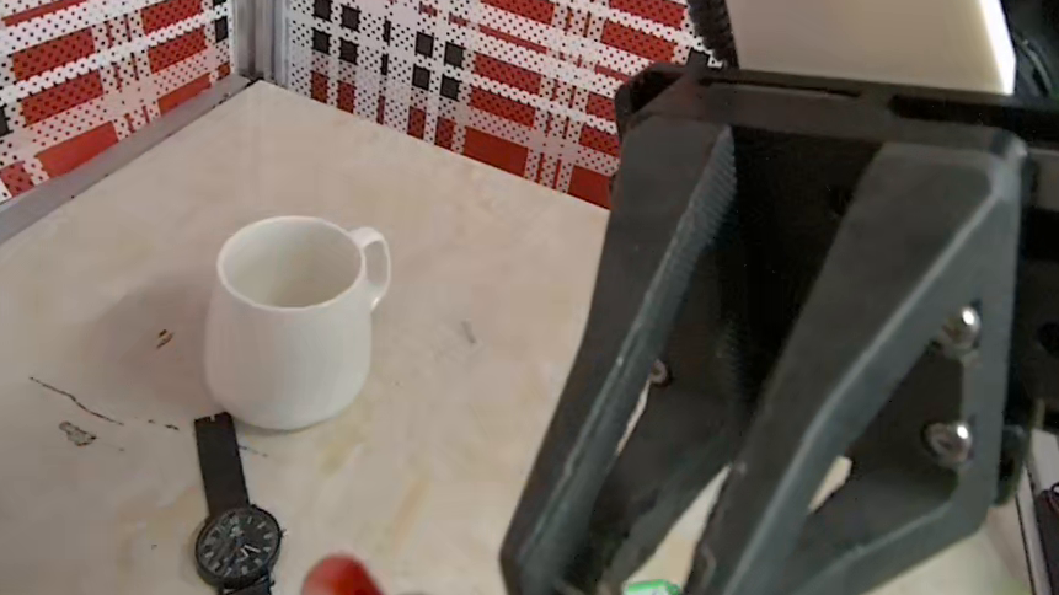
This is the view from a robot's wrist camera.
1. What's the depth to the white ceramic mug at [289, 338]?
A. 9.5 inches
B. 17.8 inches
B
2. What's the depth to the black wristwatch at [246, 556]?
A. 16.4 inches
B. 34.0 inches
A
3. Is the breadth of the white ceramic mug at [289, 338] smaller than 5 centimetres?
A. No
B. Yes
A
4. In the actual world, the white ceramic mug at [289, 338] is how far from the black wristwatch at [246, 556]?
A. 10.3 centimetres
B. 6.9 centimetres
A
